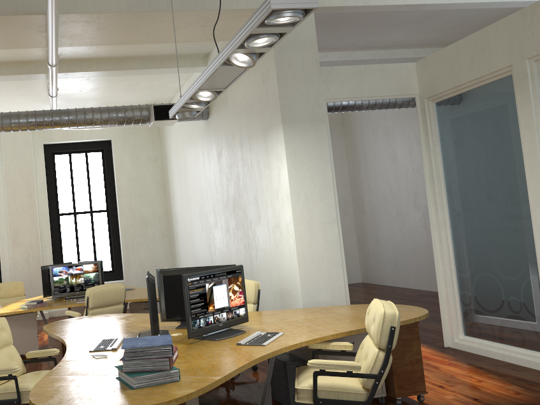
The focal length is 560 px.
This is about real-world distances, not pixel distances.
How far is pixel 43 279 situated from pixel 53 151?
4.76 meters

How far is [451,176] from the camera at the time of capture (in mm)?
7135

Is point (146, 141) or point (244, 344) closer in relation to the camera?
point (244, 344)

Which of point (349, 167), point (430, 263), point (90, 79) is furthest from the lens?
point (349, 167)

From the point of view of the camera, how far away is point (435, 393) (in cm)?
549

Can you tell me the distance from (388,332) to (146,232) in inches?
378

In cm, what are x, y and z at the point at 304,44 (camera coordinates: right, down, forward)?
(38, -185, 689)

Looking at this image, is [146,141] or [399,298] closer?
[399,298]

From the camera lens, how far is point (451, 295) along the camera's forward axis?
722 cm

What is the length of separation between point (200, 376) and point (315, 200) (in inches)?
142

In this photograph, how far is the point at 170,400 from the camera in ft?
9.80

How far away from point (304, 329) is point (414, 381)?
1.09 meters

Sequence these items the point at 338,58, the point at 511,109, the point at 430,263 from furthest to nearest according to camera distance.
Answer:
the point at 430,263, the point at 338,58, the point at 511,109

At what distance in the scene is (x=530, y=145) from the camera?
6.00 meters

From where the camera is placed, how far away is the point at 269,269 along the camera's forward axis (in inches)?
293

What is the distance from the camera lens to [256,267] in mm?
7866

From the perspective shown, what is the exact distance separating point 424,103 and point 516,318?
8.52 ft

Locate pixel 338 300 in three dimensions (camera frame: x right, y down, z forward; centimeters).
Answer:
(75, 112, 680)

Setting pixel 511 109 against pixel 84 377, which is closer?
pixel 84 377

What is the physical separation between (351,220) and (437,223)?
7500 mm

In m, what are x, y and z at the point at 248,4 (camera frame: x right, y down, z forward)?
(-0.25, -2.30, 6.67)

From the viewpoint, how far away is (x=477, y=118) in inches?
263

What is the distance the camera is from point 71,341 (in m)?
4.83
